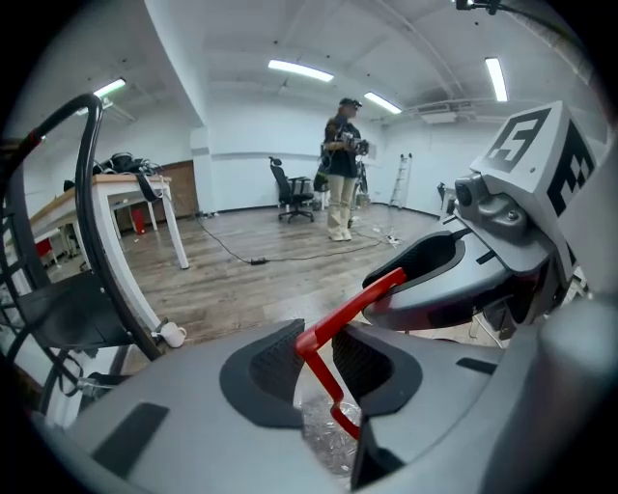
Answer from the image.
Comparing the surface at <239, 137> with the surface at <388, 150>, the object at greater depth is the surface at <388, 150>.
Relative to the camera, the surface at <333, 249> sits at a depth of 4.9 ft.
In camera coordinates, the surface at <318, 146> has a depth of 12.0 ft.
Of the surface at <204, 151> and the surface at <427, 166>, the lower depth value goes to the surface at <204, 151>.
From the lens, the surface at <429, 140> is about 10.1 ft away.
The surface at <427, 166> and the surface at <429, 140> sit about 2.7 ft from each other.
